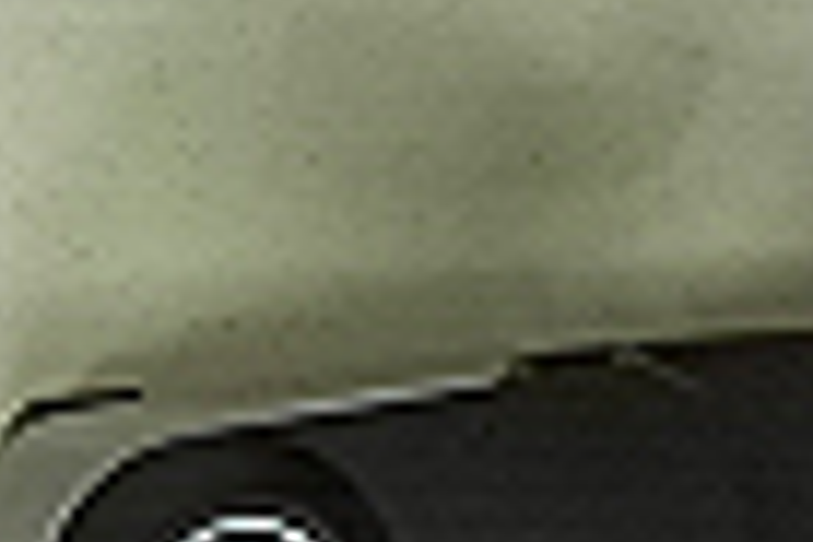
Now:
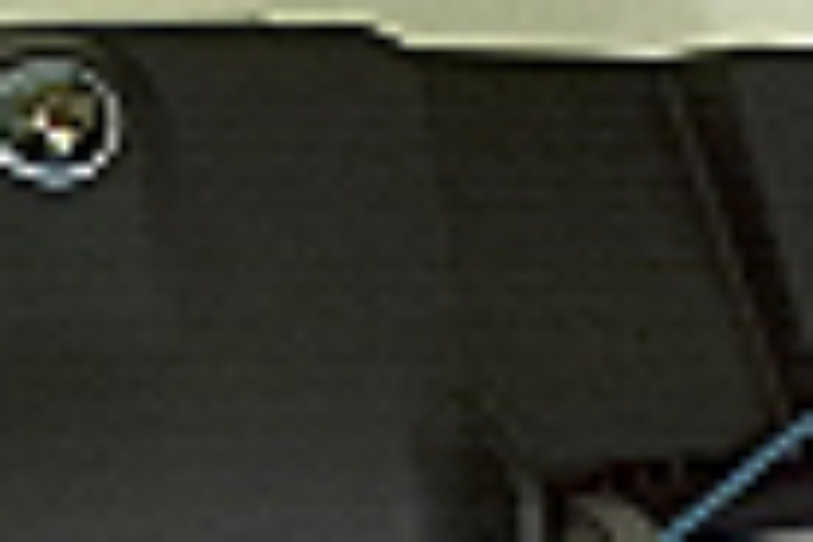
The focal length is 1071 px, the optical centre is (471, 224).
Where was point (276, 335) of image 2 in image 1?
out of view
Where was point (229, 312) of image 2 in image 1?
out of view
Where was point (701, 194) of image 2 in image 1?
out of view
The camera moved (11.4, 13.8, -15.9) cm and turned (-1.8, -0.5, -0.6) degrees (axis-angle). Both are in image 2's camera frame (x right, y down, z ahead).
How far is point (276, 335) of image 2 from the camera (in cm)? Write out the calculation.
Same point in image 1: out of view, so can't triangulate
Estimated depth ≈ 46.2 cm
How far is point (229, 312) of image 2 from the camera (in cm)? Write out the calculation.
Same point in image 1: out of view, so can't triangulate
Estimated depth ≈ 45.9 cm
